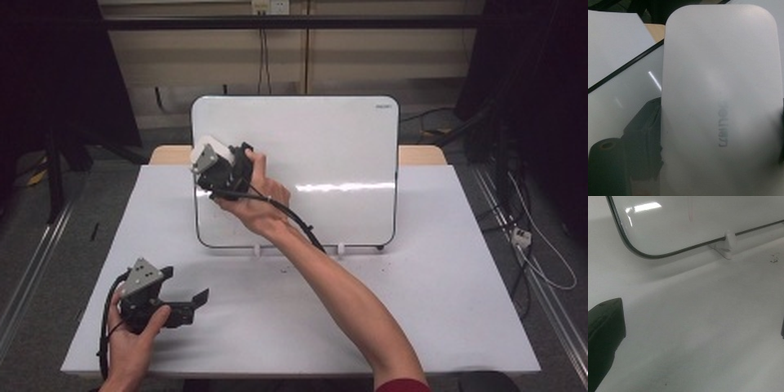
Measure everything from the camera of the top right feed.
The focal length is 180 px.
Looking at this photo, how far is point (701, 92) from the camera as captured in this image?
3.42 inches

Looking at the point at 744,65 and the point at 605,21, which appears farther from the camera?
the point at 605,21

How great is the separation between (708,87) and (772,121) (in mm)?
35

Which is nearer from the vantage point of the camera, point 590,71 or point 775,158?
point 775,158

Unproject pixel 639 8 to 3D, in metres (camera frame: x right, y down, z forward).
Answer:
(-0.332, -0.653, 1.329)

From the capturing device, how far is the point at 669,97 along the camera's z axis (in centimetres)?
9.0

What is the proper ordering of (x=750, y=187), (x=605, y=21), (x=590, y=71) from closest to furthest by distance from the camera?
(x=750, y=187) → (x=590, y=71) → (x=605, y=21)

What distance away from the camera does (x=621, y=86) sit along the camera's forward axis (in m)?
0.121

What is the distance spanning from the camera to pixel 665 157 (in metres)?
0.087

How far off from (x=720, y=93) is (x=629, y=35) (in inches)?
11.47

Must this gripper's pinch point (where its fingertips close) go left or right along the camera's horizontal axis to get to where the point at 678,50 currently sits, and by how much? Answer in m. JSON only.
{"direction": "left", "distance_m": 0.024}

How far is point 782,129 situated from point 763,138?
1.1 centimetres

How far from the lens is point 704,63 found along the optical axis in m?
0.089

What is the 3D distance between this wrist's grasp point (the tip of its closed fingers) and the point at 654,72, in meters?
0.047

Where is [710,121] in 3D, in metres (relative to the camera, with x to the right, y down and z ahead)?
(0.012, 0.011, 0.084)

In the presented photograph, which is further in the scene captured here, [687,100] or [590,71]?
[590,71]

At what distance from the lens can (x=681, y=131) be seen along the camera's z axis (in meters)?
0.086

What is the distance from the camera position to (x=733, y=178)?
0.080m

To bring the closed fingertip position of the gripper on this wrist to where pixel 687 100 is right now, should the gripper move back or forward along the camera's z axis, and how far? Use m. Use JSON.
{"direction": "back", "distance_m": 0.024}

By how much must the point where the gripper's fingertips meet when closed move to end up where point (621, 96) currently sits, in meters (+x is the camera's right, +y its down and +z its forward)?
(-0.062, -0.008, 0.010)

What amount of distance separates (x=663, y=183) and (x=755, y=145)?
0.047 meters

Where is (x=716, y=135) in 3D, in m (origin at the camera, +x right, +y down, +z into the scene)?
(0.015, 0.018, 0.083)

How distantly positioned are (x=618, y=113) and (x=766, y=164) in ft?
0.305

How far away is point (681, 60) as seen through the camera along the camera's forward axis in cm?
9.2

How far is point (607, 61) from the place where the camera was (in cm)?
27.6

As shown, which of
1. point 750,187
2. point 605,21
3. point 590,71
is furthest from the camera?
point 605,21

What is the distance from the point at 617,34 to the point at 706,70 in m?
0.276
